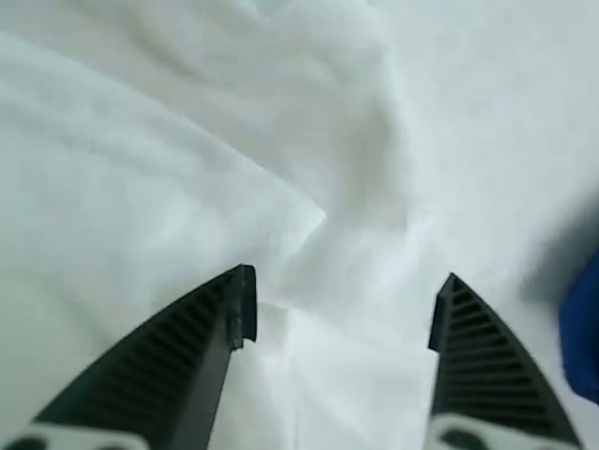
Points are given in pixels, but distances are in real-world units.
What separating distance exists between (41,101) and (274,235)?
7.9cm

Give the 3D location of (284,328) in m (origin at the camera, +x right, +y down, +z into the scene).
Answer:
(-0.005, 0.035, 0.175)

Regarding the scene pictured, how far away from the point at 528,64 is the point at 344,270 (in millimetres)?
81

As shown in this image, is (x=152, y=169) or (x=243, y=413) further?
(x=243, y=413)

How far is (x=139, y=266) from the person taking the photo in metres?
0.166

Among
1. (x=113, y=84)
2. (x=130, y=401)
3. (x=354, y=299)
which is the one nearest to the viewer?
(x=130, y=401)

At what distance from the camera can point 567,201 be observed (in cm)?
16.3

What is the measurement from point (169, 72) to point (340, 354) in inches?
4.20

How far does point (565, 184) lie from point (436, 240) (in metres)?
0.042

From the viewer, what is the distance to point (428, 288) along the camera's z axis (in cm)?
17.2

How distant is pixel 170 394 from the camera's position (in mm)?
90

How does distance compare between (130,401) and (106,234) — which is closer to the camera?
(130,401)

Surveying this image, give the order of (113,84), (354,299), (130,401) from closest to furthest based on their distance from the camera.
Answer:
(130,401)
(113,84)
(354,299)

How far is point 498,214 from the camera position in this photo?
0.537ft

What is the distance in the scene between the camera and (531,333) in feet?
0.587

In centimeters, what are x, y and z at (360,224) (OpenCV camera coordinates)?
(1.9, 0.0, 16.3)

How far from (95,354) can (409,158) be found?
12.2cm

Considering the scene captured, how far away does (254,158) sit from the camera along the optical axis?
0.155 m

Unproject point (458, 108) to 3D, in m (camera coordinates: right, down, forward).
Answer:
(0.047, -0.034, 0.152)

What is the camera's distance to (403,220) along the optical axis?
163 mm

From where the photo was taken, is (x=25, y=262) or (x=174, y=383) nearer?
(x=174, y=383)

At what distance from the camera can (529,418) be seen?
0.083 m

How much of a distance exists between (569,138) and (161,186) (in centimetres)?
12.4
